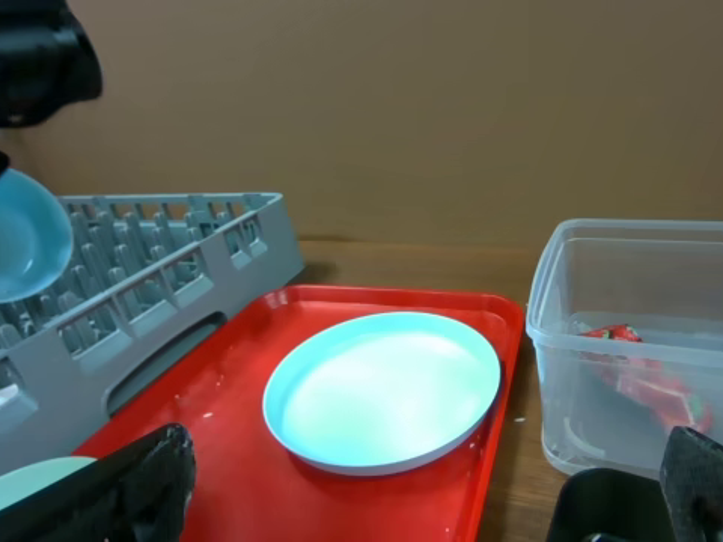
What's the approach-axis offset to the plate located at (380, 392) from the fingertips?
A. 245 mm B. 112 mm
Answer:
A
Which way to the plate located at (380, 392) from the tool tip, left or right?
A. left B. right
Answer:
A
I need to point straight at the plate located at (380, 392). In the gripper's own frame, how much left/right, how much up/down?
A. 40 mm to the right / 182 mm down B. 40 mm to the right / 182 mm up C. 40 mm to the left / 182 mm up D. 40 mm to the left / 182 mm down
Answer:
D
